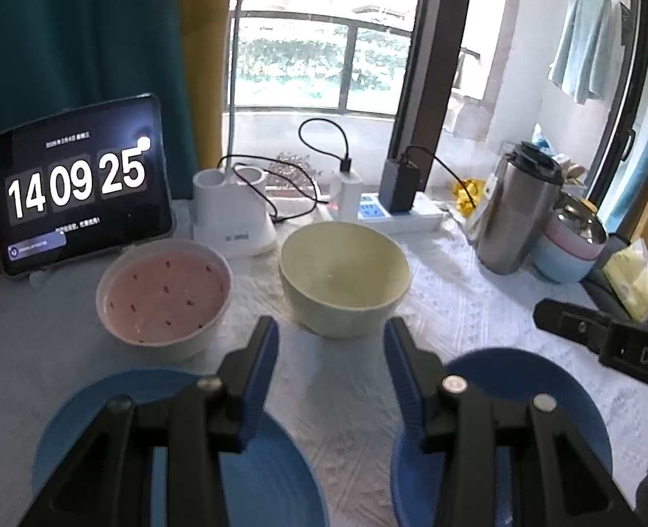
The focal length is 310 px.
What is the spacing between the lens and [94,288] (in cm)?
27.2

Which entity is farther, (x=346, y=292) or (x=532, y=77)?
(x=532, y=77)

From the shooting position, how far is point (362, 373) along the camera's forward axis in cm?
25.7

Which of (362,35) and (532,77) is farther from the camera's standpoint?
(532,77)

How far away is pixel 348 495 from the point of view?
0.175m

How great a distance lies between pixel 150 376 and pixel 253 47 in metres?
1.823

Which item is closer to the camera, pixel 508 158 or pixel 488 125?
pixel 508 158

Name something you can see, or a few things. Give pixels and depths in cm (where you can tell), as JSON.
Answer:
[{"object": "dark blue plate", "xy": [582, 401]}, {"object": "light blue plate", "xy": [280, 489], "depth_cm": 15.5}]

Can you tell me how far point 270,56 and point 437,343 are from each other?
1.809 m

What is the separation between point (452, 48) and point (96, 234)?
1.995 feet

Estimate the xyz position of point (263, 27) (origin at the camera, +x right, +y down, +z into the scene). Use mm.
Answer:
(-349, -1312, 1356)

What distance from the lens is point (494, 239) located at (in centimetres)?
36.5

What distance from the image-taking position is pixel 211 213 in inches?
13.71

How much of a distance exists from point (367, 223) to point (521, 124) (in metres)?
2.431

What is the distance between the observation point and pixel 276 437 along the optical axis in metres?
0.170

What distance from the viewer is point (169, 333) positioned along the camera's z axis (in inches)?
9.91

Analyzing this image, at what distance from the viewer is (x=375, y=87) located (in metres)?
1.776

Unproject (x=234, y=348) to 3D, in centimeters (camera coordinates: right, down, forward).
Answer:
(-7.9, 7.5, 25.9)
